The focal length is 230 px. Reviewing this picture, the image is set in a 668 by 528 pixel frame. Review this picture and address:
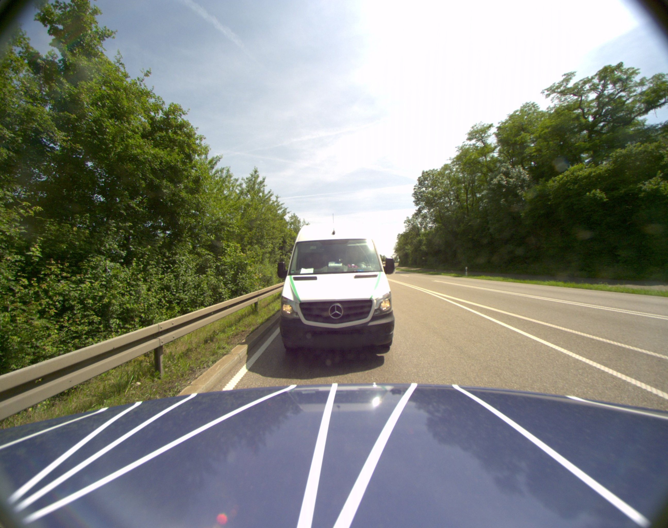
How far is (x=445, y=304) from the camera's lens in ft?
29.4

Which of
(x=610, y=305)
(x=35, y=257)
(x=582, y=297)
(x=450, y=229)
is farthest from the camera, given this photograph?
(x=450, y=229)

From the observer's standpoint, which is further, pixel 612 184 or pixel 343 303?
pixel 612 184

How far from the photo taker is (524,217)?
21.4m

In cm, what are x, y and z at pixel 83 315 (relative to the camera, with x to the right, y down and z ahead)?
(-466, 91, 435)

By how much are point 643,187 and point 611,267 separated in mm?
5568

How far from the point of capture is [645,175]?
16.2 m

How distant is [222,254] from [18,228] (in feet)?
25.4

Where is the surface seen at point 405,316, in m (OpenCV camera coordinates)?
(2.15, 1.52, 7.23)

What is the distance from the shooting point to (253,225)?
15.6 meters

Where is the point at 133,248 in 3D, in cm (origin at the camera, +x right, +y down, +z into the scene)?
(-505, -46, 587)

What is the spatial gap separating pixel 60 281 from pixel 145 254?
164 centimetres

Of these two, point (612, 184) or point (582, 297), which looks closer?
point (582, 297)

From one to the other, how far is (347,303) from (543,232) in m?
27.9

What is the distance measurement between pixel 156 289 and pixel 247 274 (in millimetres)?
5248

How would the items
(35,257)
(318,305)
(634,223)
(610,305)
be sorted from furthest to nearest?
(634,223)
(610,305)
(35,257)
(318,305)

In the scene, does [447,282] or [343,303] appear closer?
[343,303]

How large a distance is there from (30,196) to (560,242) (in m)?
30.8

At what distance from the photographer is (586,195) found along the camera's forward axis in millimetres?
16982

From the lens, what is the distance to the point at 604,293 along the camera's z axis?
10285 millimetres

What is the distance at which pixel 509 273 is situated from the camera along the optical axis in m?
26.2

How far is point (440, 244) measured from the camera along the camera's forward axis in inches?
2003

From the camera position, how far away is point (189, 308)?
287 inches
